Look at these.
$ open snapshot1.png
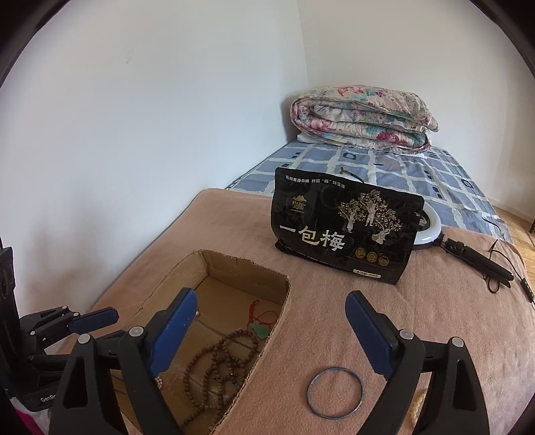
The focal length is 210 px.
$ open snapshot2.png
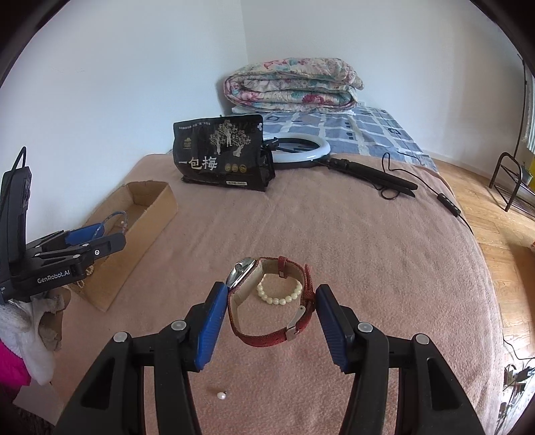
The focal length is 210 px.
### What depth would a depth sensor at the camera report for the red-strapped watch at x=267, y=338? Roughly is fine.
~11 cm

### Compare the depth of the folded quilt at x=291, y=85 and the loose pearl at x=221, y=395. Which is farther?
the folded quilt

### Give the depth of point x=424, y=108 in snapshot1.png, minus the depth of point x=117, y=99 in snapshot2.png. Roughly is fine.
16 cm

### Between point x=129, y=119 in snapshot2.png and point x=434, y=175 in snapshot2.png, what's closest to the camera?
point x=434, y=175 in snapshot2.png

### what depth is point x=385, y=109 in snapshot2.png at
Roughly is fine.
~114 cm

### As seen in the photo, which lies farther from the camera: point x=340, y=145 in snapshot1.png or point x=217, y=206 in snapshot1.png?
point x=340, y=145 in snapshot1.png

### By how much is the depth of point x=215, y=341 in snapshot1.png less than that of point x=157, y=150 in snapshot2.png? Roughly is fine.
44 cm

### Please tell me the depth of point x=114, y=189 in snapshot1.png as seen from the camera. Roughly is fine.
~34 cm

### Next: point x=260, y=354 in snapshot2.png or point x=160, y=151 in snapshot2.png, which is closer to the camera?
point x=260, y=354 in snapshot2.png

